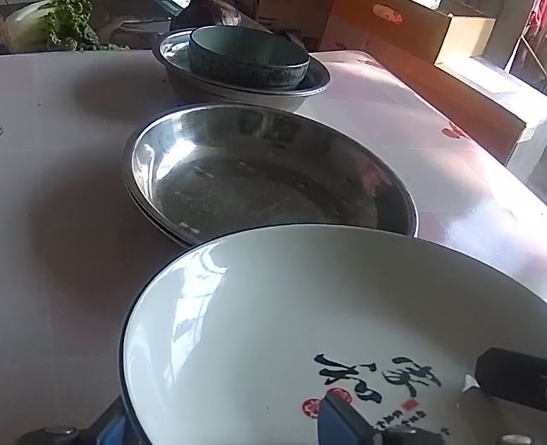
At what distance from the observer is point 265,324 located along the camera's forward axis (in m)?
0.193

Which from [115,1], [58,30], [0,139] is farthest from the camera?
[115,1]

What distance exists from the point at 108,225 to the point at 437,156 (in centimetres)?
34.4

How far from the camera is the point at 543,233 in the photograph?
459mm

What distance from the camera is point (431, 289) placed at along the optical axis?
0.706 feet

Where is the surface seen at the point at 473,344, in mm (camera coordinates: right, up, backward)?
(82, -48, -200)

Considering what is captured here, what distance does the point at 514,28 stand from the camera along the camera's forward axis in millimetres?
1435

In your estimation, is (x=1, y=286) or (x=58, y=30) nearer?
(x=1, y=286)

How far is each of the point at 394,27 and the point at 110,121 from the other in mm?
892

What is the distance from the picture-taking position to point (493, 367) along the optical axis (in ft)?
0.579

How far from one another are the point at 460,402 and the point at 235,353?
0.285 ft

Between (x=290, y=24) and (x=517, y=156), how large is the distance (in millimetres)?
963

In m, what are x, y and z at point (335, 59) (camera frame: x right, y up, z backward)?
(0.087, 0.227, -0.706)

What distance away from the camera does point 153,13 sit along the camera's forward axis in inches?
33.56

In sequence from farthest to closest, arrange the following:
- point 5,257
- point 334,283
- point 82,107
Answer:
point 82,107 → point 5,257 → point 334,283

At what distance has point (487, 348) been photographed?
0.197 metres

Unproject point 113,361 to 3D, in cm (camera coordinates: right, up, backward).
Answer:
(-7.8, -6.7, -24.3)

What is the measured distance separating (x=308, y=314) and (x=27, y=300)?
15.4 cm

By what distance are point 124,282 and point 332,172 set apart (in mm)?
187

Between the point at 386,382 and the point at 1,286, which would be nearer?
the point at 386,382

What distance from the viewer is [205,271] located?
0.190 metres

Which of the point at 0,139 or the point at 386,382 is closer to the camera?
the point at 386,382

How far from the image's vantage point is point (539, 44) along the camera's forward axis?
98.06 inches
